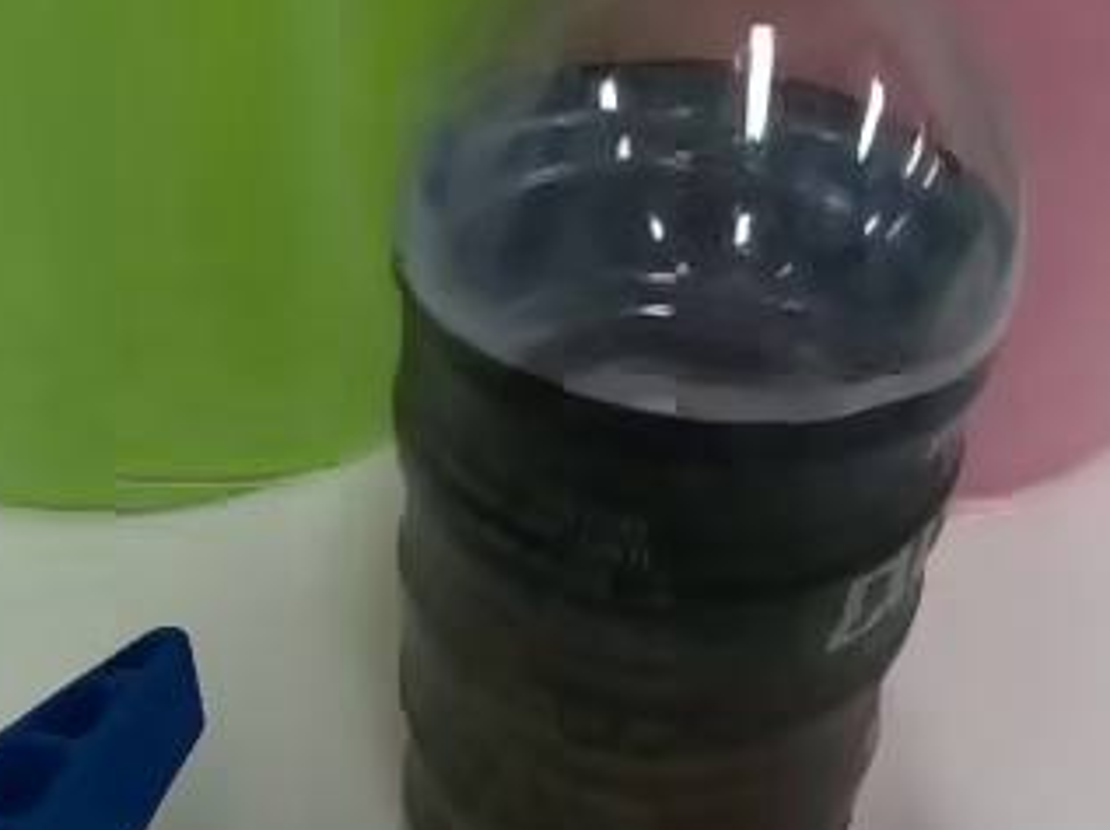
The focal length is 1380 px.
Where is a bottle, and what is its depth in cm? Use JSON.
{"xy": [705, 274], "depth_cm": 12.7}
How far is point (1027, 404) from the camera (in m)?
0.284
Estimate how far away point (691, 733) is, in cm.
15.7
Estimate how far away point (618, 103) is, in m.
0.129
